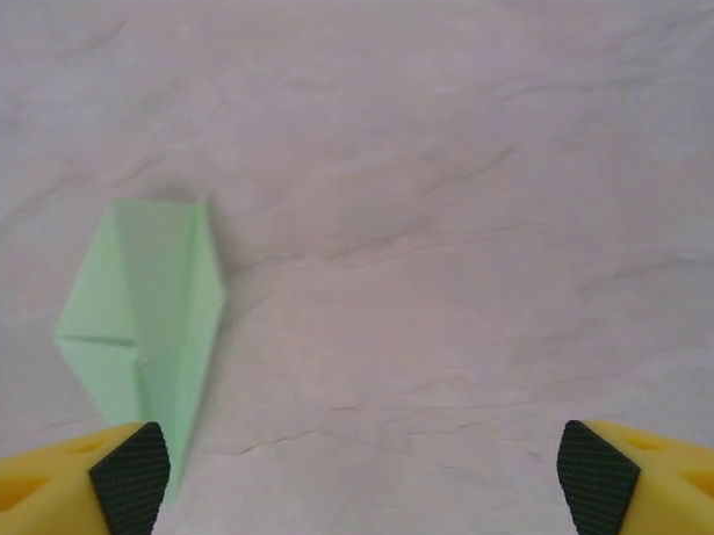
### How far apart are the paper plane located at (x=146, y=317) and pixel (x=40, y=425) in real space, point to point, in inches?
3.6 inches

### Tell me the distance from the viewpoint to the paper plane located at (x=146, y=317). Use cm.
31.3 centimetres

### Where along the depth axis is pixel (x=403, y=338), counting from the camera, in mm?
315 millimetres

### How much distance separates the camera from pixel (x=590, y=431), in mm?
81 millimetres

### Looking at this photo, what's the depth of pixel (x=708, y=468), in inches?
2.7 inches

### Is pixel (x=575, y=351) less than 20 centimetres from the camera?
no

